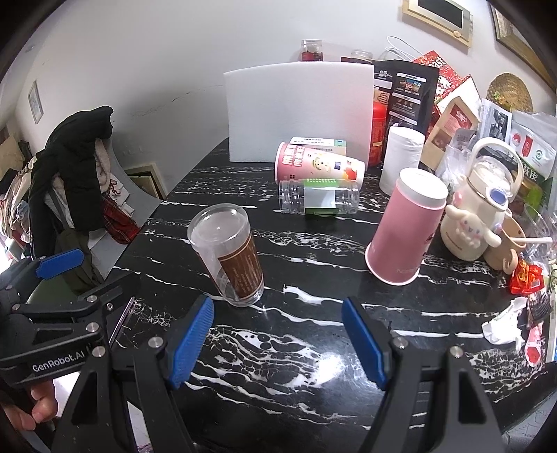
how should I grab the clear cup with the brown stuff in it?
gently around the sides, keep it upright
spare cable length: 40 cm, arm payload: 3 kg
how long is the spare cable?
40 cm
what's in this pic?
A black marble-patterned table with a clear cup of brown contents, a pink container with a white lid and other items lying or standing on it, with black and blue gripper parts at the edges.
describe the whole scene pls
A black table with white marble veining holds several containers, some upright and some on their sides, with a white board standing at the back. Bags, packets and a cream-coloured jug crowd the right side, and clothes hang on the left. Black gripper parts with blue tips show along the left and bottom edges.
Guess how far the matt white foam board near (299,111) is from the lens.
Roughly 16.1 inches.
